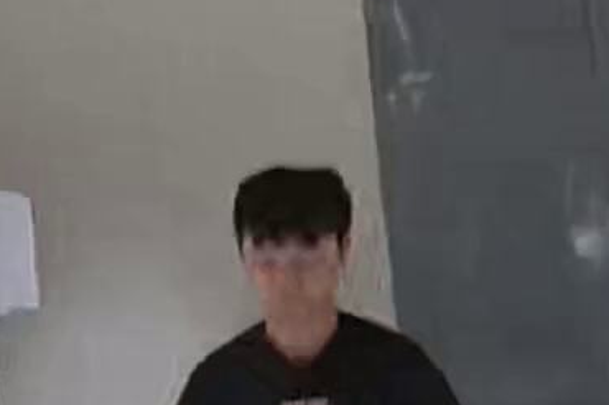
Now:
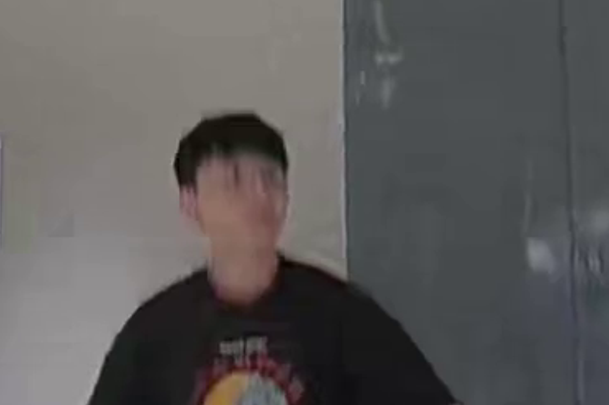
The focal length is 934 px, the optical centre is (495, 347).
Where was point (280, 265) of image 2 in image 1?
[338, 321]
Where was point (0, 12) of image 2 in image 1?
[20, 63]
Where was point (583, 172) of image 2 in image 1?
out of view
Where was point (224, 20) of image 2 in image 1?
[246, 52]
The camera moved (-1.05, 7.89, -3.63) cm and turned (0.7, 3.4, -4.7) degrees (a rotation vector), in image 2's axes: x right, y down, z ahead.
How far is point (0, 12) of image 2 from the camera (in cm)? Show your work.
Match in image 1: (20, 63)
Lens distortion: too large to triangulate
Estimated depth ≈ 276.0 cm
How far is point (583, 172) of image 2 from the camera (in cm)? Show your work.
Match in image 1: out of view, so can't triangulate
Estimated depth ≈ 296.1 cm
